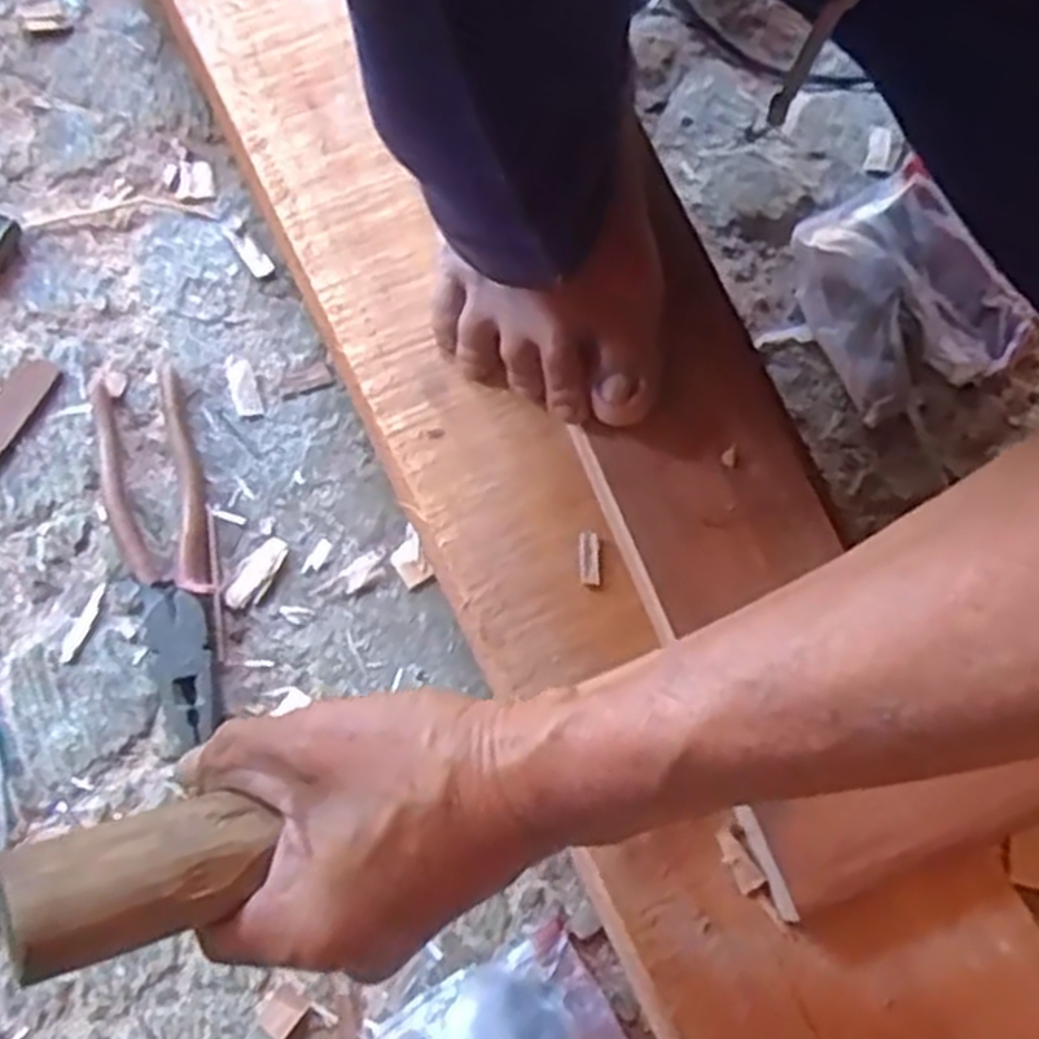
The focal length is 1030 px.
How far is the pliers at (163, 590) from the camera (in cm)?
51.5
